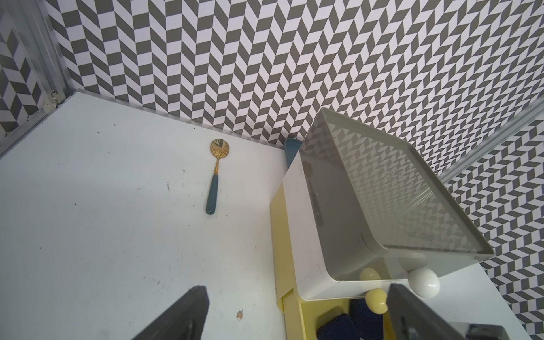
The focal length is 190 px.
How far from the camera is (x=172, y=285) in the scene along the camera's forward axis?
0.261 meters

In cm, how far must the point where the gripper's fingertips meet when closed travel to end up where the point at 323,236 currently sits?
12.7

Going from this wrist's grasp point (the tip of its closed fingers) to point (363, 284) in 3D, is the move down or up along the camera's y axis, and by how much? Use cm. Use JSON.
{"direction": "down", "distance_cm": 6.3}

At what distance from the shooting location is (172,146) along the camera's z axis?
402mm

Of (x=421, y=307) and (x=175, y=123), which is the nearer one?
(x=421, y=307)

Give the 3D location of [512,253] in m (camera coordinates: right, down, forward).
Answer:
(0.740, 0.221, 0.625)

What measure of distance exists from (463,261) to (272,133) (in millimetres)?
464

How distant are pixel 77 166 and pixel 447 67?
0.812 meters

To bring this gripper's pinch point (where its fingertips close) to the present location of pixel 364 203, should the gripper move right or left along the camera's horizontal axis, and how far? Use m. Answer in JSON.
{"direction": "right", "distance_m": 0.076}

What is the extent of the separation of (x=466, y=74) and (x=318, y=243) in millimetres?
633

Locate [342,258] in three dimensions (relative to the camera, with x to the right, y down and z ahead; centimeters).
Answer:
(5.2, 6.9, 18.4)

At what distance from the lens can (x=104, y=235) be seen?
0.263 meters

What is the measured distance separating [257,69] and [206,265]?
0.383 metres

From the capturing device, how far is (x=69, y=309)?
211 millimetres

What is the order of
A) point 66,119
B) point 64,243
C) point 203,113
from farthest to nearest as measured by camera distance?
1. point 203,113
2. point 66,119
3. point 64,243

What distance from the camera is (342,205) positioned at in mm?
194

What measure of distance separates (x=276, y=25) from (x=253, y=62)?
0.256 feet

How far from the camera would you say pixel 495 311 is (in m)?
0.512

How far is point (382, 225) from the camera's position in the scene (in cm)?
18.1

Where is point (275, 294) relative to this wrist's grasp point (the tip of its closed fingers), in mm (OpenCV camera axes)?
(-22, 120, 212)

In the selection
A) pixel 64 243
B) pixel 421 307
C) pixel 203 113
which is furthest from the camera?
pixel 203 113

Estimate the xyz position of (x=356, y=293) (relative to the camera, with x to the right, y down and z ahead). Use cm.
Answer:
(9.1, 14.2, 25.9)

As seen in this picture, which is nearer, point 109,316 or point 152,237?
point 109,316

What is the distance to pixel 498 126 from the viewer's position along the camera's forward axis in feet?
2.193

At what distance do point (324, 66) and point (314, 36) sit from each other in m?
0.064

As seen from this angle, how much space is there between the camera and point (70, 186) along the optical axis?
0.283m

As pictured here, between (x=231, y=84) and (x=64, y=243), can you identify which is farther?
(x=231, y=84)
